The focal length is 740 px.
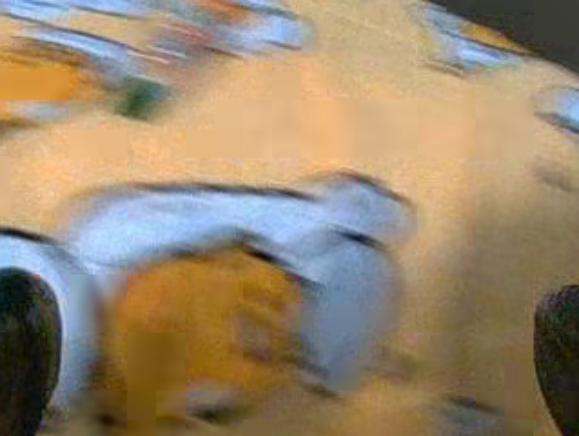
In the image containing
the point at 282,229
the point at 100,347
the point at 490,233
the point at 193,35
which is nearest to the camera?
the point at 100,347

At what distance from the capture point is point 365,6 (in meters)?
0.82

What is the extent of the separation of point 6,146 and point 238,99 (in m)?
0.18

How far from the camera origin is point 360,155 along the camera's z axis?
53.2 cm

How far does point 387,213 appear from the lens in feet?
1.68

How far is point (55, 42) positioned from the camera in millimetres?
606

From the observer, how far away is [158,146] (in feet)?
1.64

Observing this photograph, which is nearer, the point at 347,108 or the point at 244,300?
the point at 244,300

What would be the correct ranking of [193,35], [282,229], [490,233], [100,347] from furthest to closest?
[193,35] > [490,233] > [282,229] > [100,347]

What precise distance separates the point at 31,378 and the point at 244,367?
0.38m

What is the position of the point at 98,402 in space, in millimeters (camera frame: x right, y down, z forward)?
(-111, 107, 418)

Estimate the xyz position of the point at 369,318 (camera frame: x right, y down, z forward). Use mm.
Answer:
(54, 68, 499)

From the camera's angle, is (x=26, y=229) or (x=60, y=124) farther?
(x=60, y=124)

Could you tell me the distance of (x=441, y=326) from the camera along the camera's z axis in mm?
523

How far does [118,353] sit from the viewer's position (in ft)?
1.38

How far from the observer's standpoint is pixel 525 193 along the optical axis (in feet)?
1.89

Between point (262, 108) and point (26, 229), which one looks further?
point (262, 108)

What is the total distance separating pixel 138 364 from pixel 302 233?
135 mm

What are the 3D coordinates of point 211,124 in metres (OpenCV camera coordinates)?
(-0.057, -0.068, 0.533)

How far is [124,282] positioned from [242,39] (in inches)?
12.51

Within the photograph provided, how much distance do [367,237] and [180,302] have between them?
0.14 metres

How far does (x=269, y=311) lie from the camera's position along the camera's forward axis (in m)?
0.47

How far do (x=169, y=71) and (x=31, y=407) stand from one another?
521 millimetres
